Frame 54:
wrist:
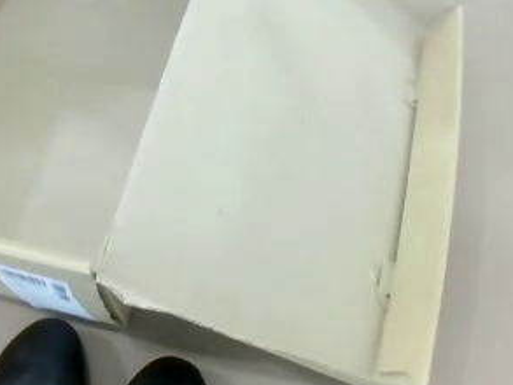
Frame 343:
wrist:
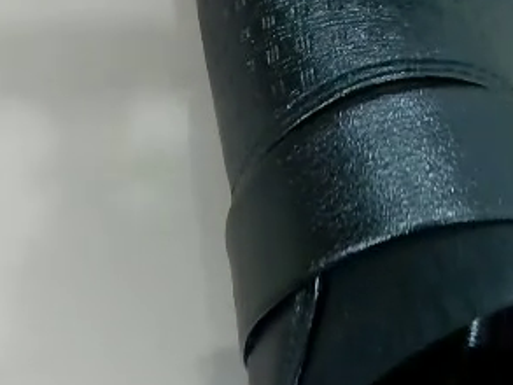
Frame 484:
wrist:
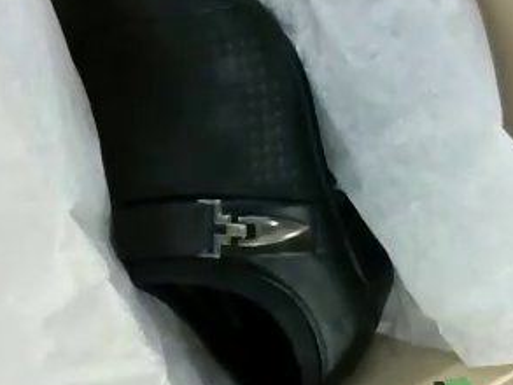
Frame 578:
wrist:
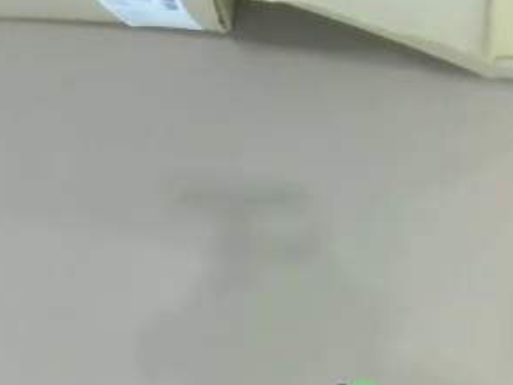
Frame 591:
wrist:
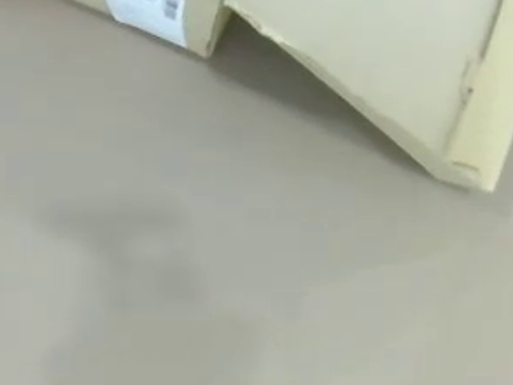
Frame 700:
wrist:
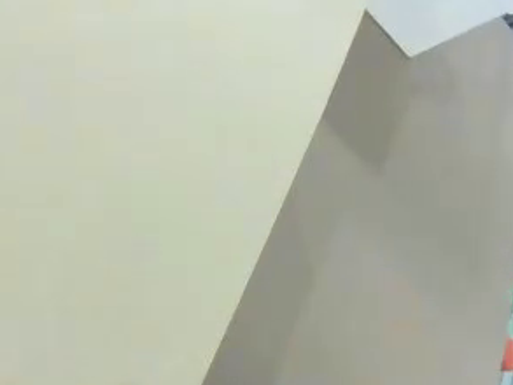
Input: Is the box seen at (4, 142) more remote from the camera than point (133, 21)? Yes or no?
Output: No.
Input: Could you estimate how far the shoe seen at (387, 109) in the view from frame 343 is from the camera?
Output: It's roughly 9.4 centimetres from the lens.
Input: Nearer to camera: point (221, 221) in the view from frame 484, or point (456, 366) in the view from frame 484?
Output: I'd say point (221, 221) in the view from frame 484.
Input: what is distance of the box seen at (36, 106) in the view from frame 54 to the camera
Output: The camera is 50.5 centimetres from the box seen at (36, 106) in the view from frame 54.
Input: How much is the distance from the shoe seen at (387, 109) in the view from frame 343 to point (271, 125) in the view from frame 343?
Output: Estimated: 2.1 centimetres.
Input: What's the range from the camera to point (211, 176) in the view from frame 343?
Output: Maybe 17.5 centimetres.
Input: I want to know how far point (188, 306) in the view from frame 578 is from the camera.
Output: About 42.5 centimetres.
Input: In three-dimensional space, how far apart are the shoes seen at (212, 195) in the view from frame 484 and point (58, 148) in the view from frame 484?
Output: About 6.7 centimetres, straight-line.
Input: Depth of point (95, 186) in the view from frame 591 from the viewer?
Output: That's 40.7 centimetres.
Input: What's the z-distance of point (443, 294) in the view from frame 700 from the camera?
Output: That's 52.7 centimetres.
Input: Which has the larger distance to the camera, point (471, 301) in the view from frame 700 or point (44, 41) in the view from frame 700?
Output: Point (471, 301) in the view from frame 700, I'd say.
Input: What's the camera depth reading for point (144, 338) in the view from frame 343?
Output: Somewhere near 18.2 centimetres.
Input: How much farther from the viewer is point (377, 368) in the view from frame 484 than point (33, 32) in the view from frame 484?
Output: Looks like 13.0 centimetres.
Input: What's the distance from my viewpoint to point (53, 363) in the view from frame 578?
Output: I'd estimate 42.7 centimetres.
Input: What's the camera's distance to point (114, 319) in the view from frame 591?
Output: 40.4 centimetres from the camera.
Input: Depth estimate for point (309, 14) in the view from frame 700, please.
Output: Around 31.8 centimetres.
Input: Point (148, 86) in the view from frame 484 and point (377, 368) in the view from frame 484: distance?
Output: Around 19.3 centimetres, point to point.
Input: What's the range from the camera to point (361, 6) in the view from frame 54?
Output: 51.6 centimetres, roughly.
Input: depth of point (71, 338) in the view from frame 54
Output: It's about 40.0 centimetres away.
